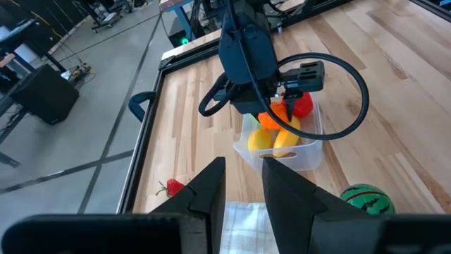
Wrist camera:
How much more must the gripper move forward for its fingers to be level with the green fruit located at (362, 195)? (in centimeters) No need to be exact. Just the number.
13

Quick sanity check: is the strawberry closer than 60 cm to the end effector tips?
Yes

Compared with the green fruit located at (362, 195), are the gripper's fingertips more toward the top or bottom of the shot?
Top

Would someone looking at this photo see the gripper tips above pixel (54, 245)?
Yes

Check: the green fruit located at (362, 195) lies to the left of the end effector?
No

